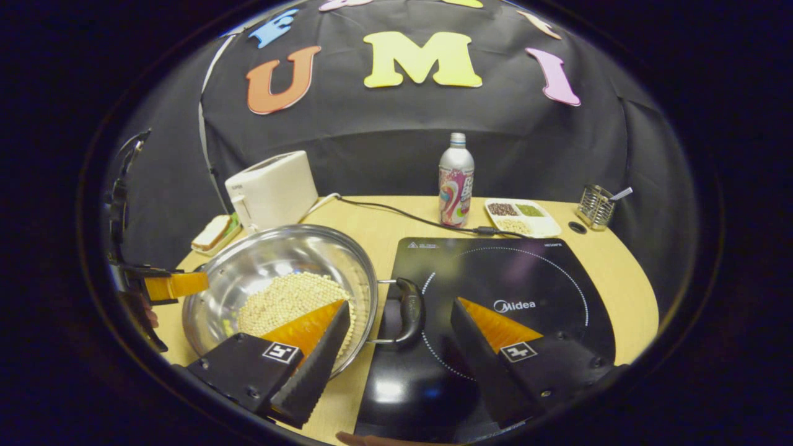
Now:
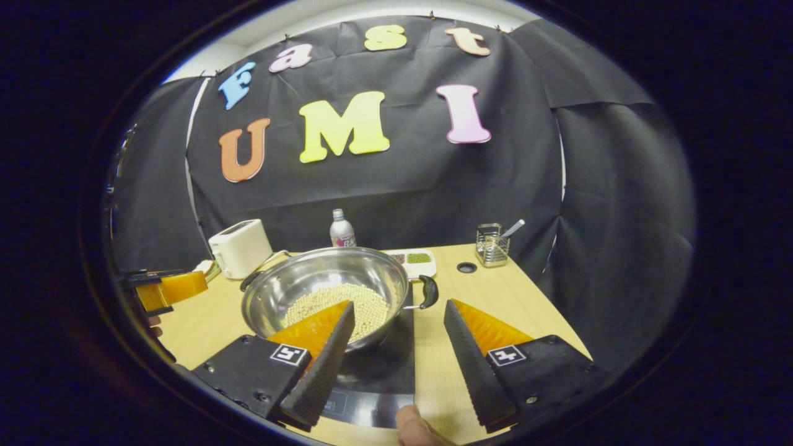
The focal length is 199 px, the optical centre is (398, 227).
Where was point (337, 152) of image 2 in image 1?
[417, 80]
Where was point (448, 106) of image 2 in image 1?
[540, 65]
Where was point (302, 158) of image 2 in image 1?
[367, 83]
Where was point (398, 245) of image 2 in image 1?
[484, 193]
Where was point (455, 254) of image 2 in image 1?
[560, 211]
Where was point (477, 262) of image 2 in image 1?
[582, 223]
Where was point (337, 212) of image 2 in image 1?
[456, 136]
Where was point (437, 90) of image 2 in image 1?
[527, 50]
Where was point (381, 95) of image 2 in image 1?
[468, 38]
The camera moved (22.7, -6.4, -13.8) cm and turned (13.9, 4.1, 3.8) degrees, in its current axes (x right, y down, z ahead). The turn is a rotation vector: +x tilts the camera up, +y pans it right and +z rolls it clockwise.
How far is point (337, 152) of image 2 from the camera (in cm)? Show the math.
Same point in image 1: (417, 80)
Lens distortion: too large to triangulate
Depth ~ 69.1 cm
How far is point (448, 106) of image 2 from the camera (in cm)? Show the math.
Same point in image 1: (540, 65)
Lens distortion: too large to triangulate
Depth ~ 60.0 cm
